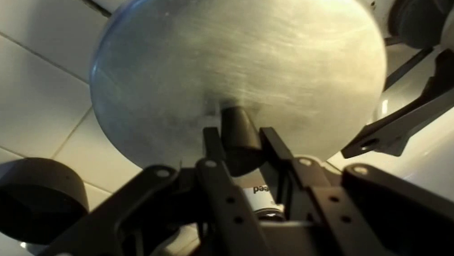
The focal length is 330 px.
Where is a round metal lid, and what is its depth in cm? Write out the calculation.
Pixel: (242, 35)
Edges: (92, 65), (384, 50)
Size in the image = √((384 - 92)² + (65 - 50)²) = 292 px
Physical size ≈ 13.8 cm
Depth = focal length · physical size / size in the image = 330 · 13.8 / 292 = 15.6 cm
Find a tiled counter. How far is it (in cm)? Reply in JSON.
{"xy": [25, 89], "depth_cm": 29.1}
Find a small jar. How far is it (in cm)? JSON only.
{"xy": [257, 197], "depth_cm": 34.8}
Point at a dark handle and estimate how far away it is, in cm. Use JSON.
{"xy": [391, 135], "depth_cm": 28.1}
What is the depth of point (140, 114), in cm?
17.9
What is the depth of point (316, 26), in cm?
14.4
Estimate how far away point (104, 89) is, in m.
0.169
